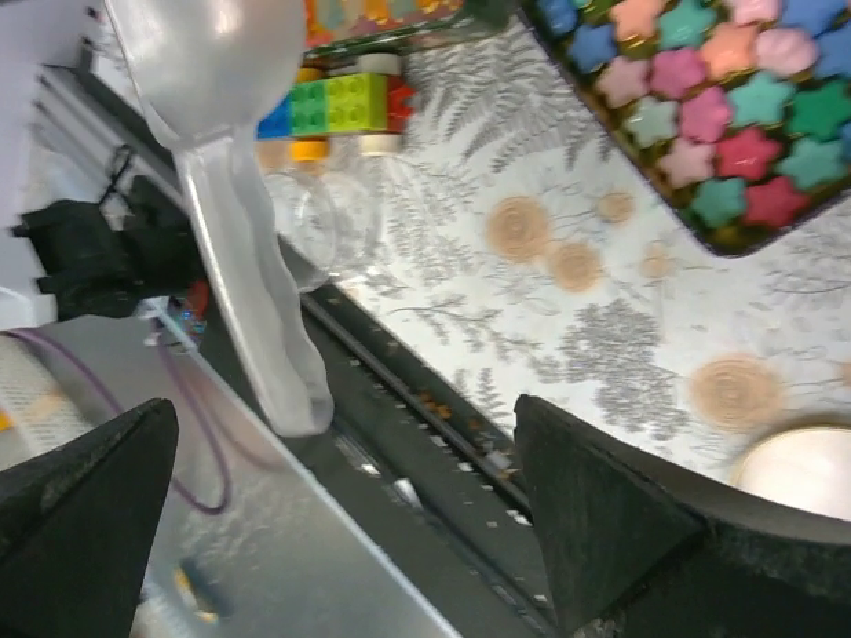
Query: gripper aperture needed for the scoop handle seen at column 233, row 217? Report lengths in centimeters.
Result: 2.7
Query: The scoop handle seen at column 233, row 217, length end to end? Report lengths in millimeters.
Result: 107
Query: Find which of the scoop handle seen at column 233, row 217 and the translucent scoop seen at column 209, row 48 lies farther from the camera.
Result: scoop handle
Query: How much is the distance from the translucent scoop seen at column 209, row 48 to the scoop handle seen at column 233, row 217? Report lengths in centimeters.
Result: 4.9
